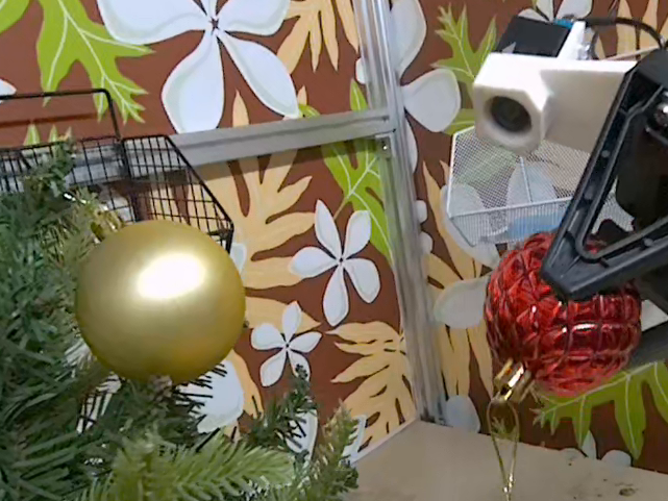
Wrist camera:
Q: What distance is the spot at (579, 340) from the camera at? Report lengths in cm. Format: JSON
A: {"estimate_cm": 22.0}
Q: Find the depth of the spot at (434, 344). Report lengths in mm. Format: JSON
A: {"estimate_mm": 996}
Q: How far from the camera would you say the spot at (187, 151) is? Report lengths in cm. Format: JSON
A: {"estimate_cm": 74.7}
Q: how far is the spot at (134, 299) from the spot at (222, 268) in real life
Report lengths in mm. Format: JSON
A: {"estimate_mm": 31}
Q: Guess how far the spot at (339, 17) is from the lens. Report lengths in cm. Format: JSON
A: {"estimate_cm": 91.5}
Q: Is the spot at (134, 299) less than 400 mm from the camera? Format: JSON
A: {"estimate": true}
